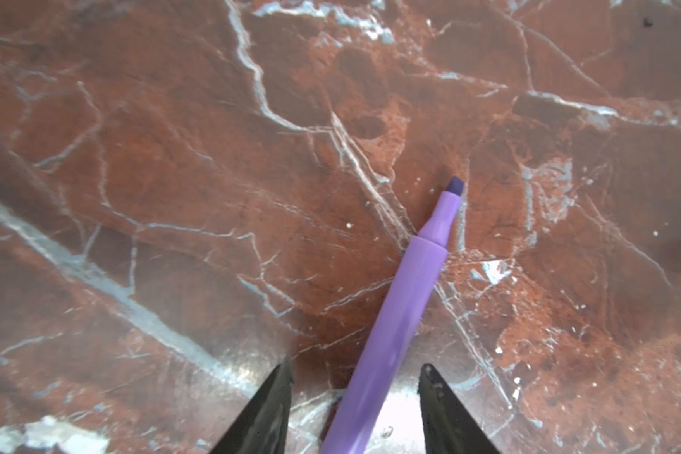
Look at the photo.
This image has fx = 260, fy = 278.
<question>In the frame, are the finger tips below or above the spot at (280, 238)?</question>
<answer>below</answer>
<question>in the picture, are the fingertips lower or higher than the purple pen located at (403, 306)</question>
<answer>lower</answer>
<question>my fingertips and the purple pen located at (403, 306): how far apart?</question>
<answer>about 0.031 m</answer>
